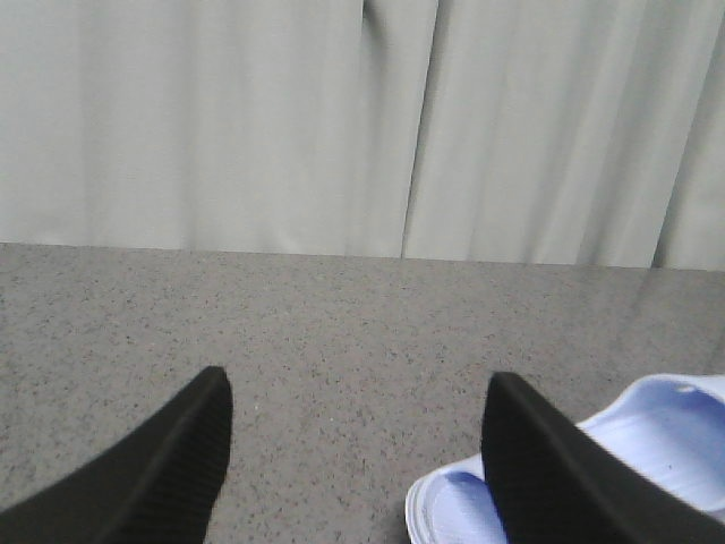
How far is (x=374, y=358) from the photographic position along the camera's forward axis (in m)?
0.477

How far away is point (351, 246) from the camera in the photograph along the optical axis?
68.4cm

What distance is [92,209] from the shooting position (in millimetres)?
573

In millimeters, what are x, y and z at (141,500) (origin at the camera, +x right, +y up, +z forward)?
(-27, -30, 68)

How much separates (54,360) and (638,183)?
701 millimetres

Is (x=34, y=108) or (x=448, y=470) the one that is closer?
(x=448, y=470)

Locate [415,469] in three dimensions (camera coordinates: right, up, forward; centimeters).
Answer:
(3.4, -14.4, 36.7)

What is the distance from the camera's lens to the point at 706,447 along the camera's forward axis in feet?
1.124

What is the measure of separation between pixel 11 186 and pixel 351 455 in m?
0.422

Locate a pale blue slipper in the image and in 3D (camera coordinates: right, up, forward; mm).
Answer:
(667,426), at (194, -113, 359)

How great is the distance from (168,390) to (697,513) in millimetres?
382

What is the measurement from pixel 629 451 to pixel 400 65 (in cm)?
42.6

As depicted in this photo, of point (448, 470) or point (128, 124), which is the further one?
point (128, 124)

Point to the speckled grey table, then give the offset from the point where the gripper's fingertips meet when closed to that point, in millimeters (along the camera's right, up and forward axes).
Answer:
(341, 328), offset (-20, -40, 399)

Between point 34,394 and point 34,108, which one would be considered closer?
point 34,394

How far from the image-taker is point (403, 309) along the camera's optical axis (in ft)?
1.859

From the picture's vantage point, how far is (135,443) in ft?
0.267

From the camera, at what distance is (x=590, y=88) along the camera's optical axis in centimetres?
67.2

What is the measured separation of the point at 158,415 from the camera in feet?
0.296
